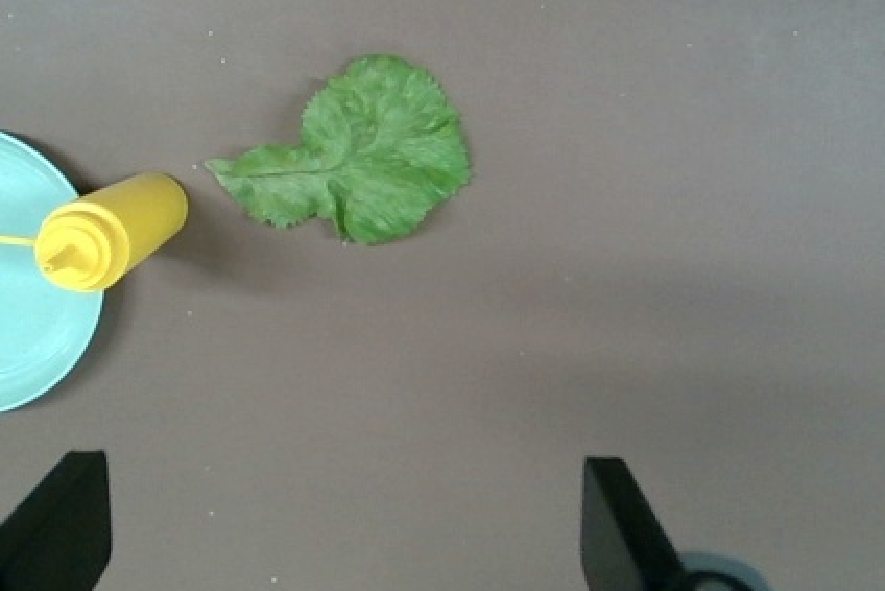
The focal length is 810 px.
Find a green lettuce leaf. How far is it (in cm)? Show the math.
Pixel: (380, 155)
Edges: (272, 222), (447, 102)
Size in pixels = √((447 − 272)² + (222 − 102)²) = 212 px
Real size ≈ 14.3 cm
Distance = focal length × real size ÷ size in pixels = 810 × 14.3 ÷ 212 = 54.6 cm
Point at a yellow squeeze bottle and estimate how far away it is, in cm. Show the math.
Pixel: (101, 234)
Edges: (93, 193), (130, 267)
Size in pixels = √((130 − 93)² + (267 − 193)²) = 83 px
Real size ≈ 4.5 cm
Distance = focal length × real size ÷ size in pixels = 810 × 4.5 ÷ 83 = 43.9 cm
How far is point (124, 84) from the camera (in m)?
0.541
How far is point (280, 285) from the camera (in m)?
0.559
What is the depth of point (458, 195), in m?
0.554
